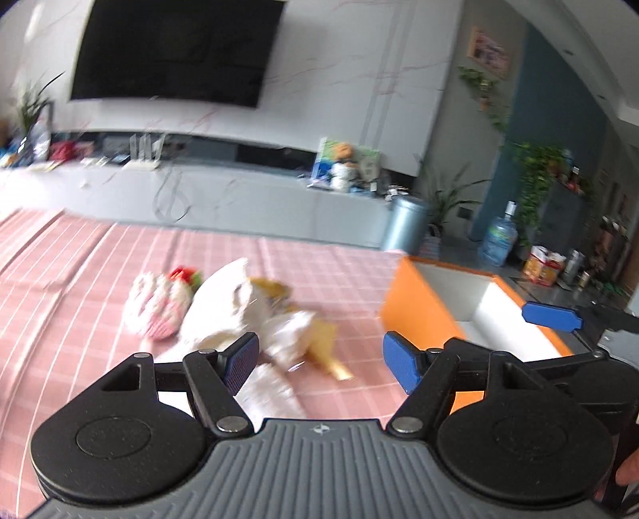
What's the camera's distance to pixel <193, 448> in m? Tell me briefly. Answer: About 0.049 metres.
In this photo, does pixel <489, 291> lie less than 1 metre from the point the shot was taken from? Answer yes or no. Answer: Yes.
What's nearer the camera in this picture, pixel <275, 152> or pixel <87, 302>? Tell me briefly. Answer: Pixel <87, 302>.
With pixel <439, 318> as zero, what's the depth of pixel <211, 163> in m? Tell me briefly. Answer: My estimate is 1.247 metres.
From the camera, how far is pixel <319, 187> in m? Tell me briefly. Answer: It's about 1.683 metres away.
